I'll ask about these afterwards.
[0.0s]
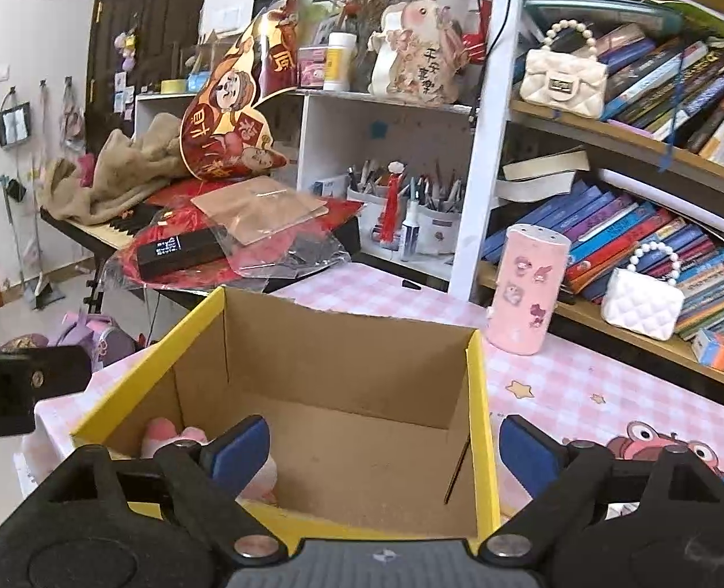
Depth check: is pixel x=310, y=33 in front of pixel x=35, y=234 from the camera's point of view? yes
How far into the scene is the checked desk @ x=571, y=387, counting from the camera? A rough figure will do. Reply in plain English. It's roughly 500 millimetres from the lens.
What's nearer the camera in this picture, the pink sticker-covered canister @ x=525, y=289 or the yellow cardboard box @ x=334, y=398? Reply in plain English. Looks like the yellow cardboard box.
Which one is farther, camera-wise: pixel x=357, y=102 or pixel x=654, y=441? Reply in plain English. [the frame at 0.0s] I think pixel x=357, y=102.
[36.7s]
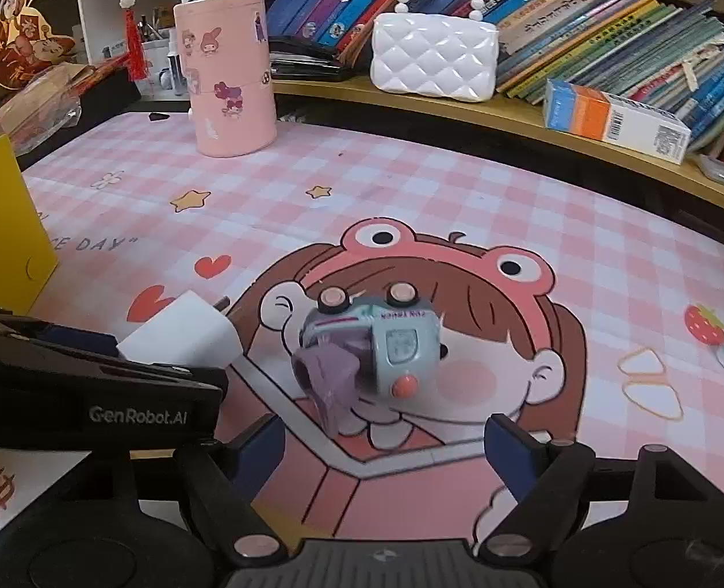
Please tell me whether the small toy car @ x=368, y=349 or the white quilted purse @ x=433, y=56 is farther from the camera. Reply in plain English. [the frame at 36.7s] That's the white quilted purse.
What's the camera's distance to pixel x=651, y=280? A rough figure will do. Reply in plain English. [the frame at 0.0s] That's 541 millimetres.
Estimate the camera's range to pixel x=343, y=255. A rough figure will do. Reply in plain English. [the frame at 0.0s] About 680 millimetres from the camera.
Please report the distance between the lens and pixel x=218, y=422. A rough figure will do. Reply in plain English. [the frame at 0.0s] Pixel x=218, y=422 sits about 390 millimetres away.
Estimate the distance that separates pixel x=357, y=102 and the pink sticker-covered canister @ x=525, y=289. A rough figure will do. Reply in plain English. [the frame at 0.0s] Estimated: 673 millimetres.
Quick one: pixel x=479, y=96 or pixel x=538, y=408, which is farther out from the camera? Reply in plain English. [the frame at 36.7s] Pixel x=479, y=96, it's more distant.
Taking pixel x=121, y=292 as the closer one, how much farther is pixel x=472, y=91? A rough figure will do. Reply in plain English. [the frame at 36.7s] 125 millimetres, approximately.
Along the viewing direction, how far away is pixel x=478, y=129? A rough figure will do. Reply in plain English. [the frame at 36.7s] Its depth is about 398 millimetres.
